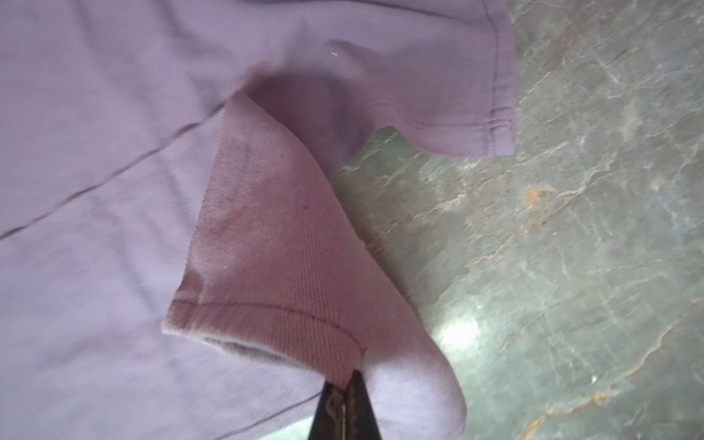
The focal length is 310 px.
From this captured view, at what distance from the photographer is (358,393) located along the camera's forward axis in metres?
0.083

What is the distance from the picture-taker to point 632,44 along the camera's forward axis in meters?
0.220

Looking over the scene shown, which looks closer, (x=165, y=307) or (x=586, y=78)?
(x=586, y=78)

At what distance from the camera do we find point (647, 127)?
0.225 m

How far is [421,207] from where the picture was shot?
0.234 metres

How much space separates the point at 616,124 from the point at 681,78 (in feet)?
0.159

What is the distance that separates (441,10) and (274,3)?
0.393ft

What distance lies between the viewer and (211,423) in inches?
9.98

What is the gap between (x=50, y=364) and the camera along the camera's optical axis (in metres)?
0.253

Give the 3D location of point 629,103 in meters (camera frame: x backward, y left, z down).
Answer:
(-0.224, -0.191, -0.076)

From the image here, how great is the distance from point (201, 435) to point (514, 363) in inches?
10.05

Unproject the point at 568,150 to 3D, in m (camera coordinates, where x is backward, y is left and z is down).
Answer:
(-0.228, -0.153, -0.046)

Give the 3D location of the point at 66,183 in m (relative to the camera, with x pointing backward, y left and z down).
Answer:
(-0.240, 0.230, -0.028)

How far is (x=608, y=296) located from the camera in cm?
23.6

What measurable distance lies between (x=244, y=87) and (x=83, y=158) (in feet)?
0.464

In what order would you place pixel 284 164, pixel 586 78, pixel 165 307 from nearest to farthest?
pixel 284 164
pixel 586 78
pixel 165 307

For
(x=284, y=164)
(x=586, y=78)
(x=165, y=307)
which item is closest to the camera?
(x=284, y=164)

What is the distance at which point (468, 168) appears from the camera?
23.1 centimetres

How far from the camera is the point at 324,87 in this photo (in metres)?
0.228

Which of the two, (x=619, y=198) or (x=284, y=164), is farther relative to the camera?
(x=619, y=198)

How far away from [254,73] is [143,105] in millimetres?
91

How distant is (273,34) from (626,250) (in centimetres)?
29.3
